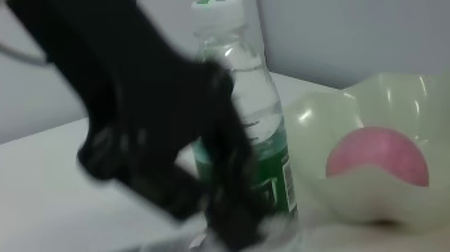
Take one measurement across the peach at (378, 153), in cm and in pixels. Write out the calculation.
Actual size ≈ 5.9 cm
Edge pixels: (334, 149), (424, 159)
Size in pixels = √((424 - 334)² + (159 - 149)²) = 91 px
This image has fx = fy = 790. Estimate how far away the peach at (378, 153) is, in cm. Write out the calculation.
Depth = focal length · actual size / size in pixels = 790 · 5.9 / 91 = 51.2 cm
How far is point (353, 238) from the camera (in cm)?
53.2
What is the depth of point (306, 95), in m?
0.667
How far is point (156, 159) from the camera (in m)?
0.339
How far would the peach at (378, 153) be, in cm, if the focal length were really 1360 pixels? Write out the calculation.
Depth = focal length · actual size / size in pixels = 1360 · 5.9 / 91 = 88.2 cm
